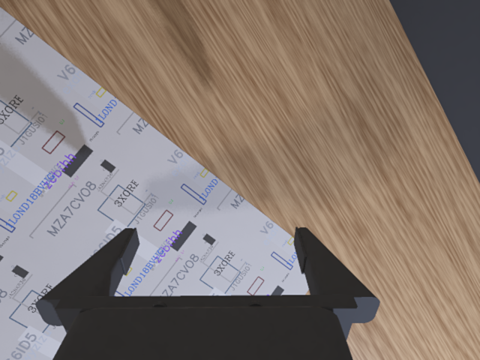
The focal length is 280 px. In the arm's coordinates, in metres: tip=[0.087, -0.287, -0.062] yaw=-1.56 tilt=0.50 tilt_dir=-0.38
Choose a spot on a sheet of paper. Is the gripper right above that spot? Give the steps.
Sheet of paper: at (103, 188)
Spot straight below the gripper: (209, 222)
Error right in the image ~ -0.063 m
Error up in the image ~ 0.023 m
Image right, in the arm's axes = (cos(yaw), sin(yaw)) = (cos(-1.56), sin(-1.56)) = (0.011, -1.000)
Image up, in the arm's axes = (-sin(yaw), cos(yaw)) = (1.000, 0.011)
Move = error right * image right + error up * image up = -0.063 * (0.011, -1.000) + 0.023 * (1.000, 0.011) = (0.022, 0.063) m
Goal = tip + move = (0.087, -0.287) + (0.022, 0.063) = (0.109, -0.224) m
Distance to move = sqrt(0.022**2 + 0.063**2) = 0.067 m
Lined up (within 0.02 m)? 0.067 >= 0.02, so no
